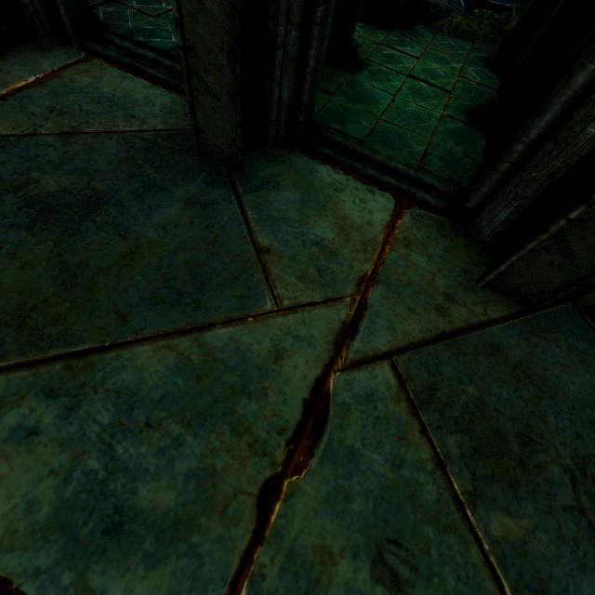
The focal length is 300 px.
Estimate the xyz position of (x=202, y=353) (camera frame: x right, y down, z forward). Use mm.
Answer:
(-693, 409, 2164)

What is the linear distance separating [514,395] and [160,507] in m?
2.65

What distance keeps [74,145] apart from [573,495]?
5139 mm

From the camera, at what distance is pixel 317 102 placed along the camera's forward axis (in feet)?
14.3

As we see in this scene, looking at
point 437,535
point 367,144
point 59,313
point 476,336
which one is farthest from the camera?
point 367,144

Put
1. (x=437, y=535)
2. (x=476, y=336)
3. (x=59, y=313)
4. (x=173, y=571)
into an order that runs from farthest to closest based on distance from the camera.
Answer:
(x=476, y=336) > (x=59, y=313) > (x=437, y=535) > (x=173, y=571)

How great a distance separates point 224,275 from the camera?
8.23 ft

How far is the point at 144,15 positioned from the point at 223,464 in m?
6.63

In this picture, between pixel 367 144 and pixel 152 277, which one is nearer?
pixel 152 277

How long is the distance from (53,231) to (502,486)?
391 centimetres

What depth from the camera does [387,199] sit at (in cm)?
331

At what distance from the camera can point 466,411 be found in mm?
2266

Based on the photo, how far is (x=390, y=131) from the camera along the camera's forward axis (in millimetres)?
4316

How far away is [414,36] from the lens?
243 inches

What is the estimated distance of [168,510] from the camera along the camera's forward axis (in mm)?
1705

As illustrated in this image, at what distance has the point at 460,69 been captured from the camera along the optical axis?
18.7ft

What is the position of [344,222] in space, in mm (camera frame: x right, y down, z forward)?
(477, -761, 3023)

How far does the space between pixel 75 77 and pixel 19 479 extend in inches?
163

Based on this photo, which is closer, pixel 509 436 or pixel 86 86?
pixel 509 436

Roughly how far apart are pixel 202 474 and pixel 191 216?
82.8 inches

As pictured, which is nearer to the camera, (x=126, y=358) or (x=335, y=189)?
(x=126, y=358)

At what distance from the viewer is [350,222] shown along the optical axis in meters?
3.04

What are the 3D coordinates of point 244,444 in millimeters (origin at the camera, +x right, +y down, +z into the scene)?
(-340, 954, 1926)
